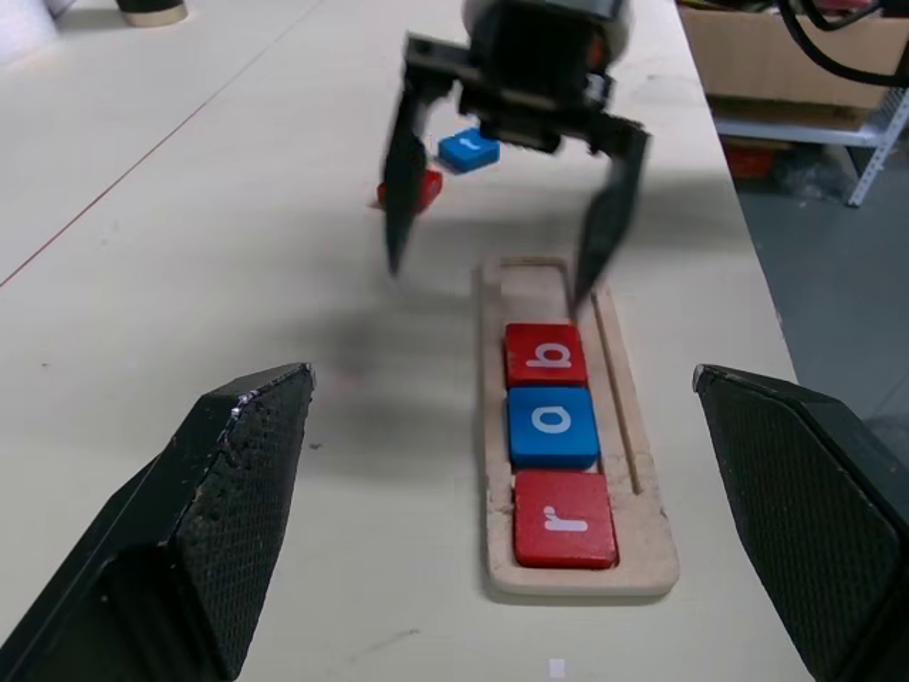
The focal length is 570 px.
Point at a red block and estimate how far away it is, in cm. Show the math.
Location: (563, 515)
Opposite edges: (514, 520), (611, 520)
Size in pixels = 611 - 514 = 97 px
Actual size ≈ 3.1 cm
Distance from the camera = focal length * actual size / size in pixels = 570 * 3.1 / 97 = 18.2 cm
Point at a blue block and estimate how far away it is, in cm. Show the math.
Location: (550, 419)
Opposite edges: (509, 427), (595, 427)
Size in pixels = 595 - 509 = 86 px
Actual size ≈ 3.1 cm
Distance from the camera = focal length * actual size / size in pixels = 570 * 3.1 / 86 = 20.5 cm
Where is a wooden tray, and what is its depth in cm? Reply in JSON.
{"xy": [519, 290], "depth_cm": 26.8}
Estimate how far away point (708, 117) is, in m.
0.420
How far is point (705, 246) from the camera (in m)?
0.301
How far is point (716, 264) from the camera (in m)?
0.289
